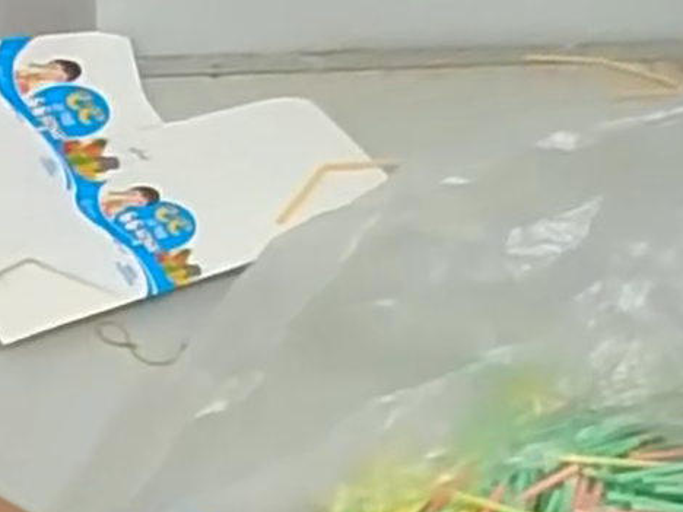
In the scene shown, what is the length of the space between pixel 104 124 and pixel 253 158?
0.10 meters

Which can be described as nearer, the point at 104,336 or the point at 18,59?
the point at 104,336

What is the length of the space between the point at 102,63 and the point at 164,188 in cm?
12.7

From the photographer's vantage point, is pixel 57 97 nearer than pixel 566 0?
Yes

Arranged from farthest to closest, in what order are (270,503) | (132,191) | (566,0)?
1. (566,0)
2. (132,191)
3. (270,503)

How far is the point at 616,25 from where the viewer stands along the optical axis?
34.74 inches

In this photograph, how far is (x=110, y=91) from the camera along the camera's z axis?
705 millimetres

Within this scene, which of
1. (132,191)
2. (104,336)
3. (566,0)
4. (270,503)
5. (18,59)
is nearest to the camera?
(270,503)

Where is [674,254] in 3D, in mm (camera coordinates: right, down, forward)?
(146, -1, 494)

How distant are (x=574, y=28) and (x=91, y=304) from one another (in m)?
0.50

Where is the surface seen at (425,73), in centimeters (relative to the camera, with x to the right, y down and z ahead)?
(6.2, -13.4, 81.8)

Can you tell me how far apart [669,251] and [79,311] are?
28.5cm

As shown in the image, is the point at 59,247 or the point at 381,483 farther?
the point at 59,247

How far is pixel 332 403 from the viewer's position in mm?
481

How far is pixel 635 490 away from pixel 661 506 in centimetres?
1.5

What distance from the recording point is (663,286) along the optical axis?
0.49m

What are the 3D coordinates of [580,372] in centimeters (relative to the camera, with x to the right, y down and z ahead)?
(10.1, 4.9, 47.6)

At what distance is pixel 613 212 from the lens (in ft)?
1.64

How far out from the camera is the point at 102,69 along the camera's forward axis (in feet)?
2.35

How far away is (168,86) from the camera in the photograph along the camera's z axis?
774 millimetres

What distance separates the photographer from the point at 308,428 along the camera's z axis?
47.7 centimetres

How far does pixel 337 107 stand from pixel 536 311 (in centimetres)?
34.1

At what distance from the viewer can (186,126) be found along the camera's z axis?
2.301ft
